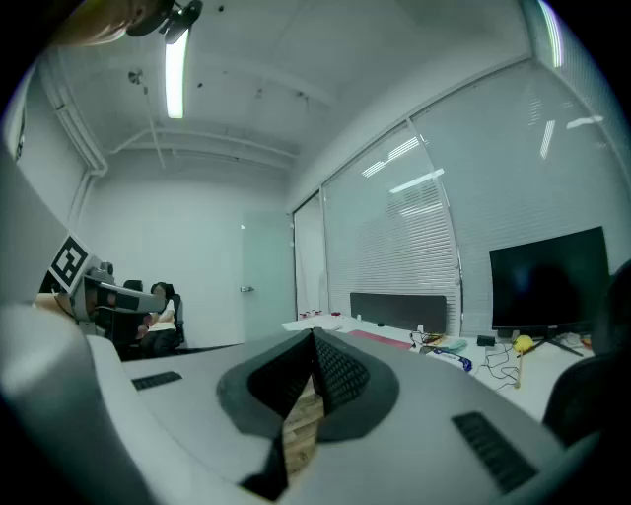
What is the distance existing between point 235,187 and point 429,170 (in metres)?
2.683

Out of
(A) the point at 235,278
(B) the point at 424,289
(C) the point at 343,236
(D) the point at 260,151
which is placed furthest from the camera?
(D) the point at 260,151

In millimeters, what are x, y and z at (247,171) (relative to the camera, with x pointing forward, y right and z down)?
(2400, -1252, -1542)

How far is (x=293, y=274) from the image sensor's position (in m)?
2.418

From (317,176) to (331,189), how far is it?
1.310 feet

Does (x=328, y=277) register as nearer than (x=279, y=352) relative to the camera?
No

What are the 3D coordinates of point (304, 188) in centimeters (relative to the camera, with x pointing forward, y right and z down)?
(217.5, -17.9, -101.2)

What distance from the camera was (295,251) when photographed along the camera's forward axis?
2.490 m

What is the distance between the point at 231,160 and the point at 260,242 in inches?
66.19

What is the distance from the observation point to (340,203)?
154.8cm

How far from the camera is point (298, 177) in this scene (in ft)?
7.755

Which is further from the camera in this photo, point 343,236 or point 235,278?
point 235,278

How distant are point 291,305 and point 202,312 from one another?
137.6 cm

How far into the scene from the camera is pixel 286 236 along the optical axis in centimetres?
246.4

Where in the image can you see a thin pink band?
[379,337]

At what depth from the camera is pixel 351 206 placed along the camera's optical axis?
141.3cm

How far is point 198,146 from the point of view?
71.78 inches

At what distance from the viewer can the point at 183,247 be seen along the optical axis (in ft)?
5.894
